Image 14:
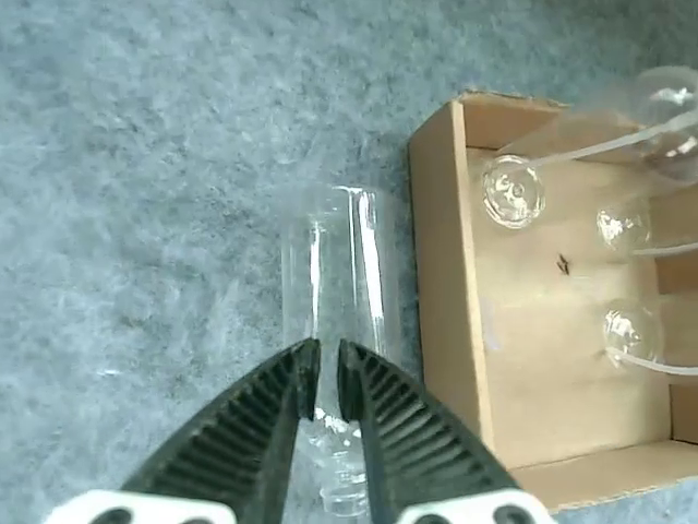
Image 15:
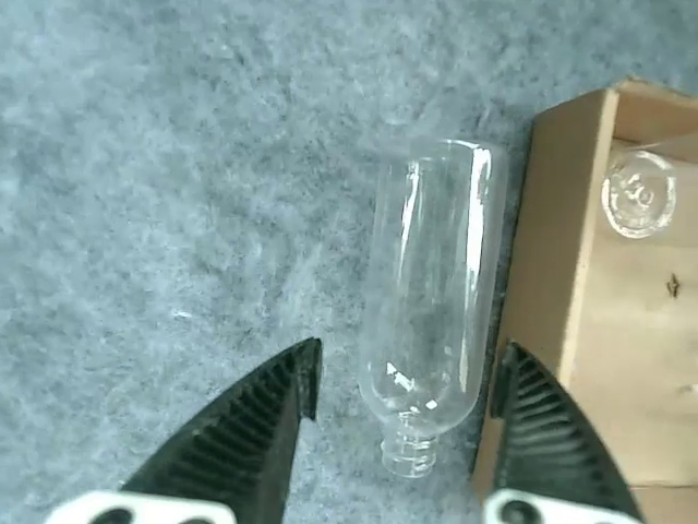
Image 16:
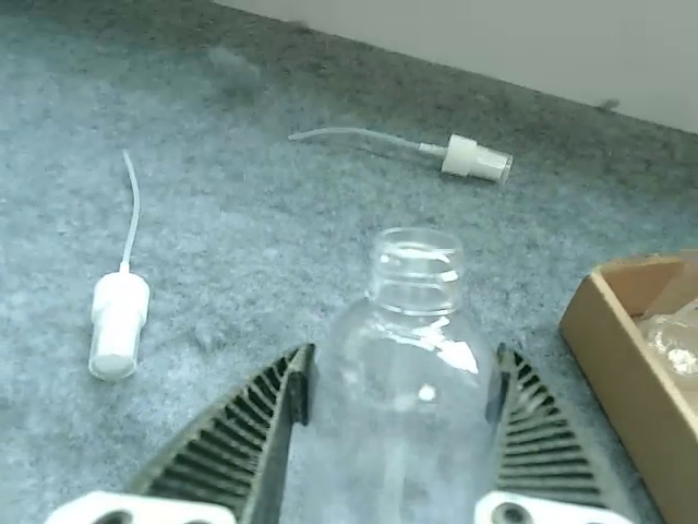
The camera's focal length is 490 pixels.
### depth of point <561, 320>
243 mm

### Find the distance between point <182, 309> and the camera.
235 mm

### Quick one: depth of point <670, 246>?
293 mm

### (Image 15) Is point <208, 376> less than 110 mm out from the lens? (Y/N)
N

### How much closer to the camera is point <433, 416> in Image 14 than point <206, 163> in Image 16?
213 mm

